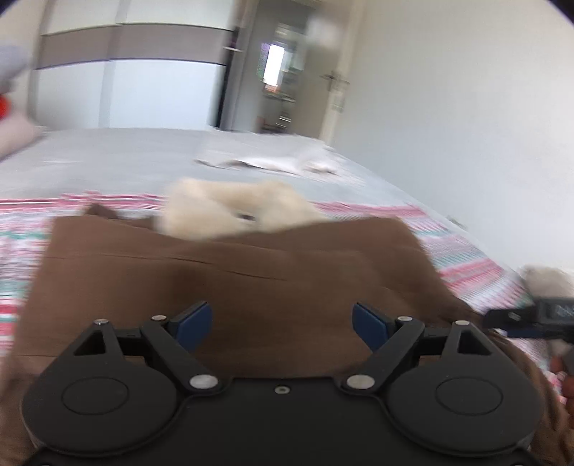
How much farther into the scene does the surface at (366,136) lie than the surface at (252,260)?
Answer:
About 56.4 in further away.
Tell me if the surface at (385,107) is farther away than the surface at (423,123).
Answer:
yes
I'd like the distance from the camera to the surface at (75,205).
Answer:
About 14.3 in.
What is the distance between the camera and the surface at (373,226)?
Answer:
The camera is 15.4 in from the surface at (373,226).
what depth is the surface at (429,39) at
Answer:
Close to 42.1 in.
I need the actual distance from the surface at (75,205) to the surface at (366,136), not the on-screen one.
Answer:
Around 70.6 in.
